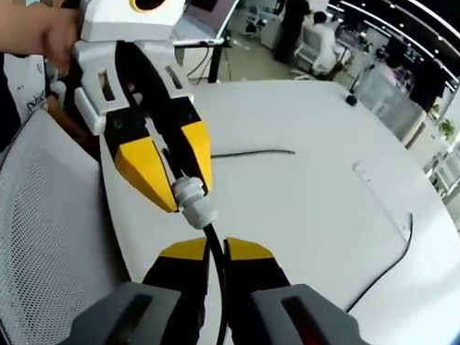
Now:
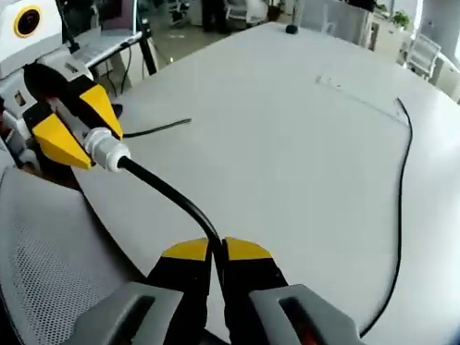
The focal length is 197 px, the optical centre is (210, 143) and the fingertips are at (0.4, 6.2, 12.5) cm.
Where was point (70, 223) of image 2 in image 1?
[79, 194]
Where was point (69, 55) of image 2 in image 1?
[173, 57]
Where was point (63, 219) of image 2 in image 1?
[73, 188]
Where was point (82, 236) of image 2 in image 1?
[85, 214]
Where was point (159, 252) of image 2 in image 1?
[157, 251]
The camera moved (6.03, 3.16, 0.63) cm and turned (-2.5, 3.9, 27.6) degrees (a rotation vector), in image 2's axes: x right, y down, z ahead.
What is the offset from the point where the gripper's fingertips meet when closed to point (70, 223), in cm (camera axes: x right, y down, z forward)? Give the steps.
Match in image 1: (79, 194)
Lens distortion: too large to triangulate
Estimated depth: about 23.7 cm
Right of the camera: about -22.5 cm
Down from the camera: about 12.8 cm
From the fingertips = (right, down, depth) - fingertips = (-22.5, 12.8, 23.7) - (0.4, 6.2, 12.5) = (-22.9, 6.6, 11.2) cm
Would the fingertips close on that exact spot? no
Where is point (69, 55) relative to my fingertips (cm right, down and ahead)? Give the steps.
Match in image 1: (173, 57)
Lens distortion: too large to triangulate
Estimated depth: about 13.6 cm
Right of the camera: about -13.3 cm
Down from the camera: about -8.3 cm
From the fingertips = (right, down, depth) - fingertips = (-13.3, -8.3, 13.6) - (0.4, 6.2, 12.5) = (-13.7, -14.5, 1.1) cm
Would the fingertips close on that exact spot? no
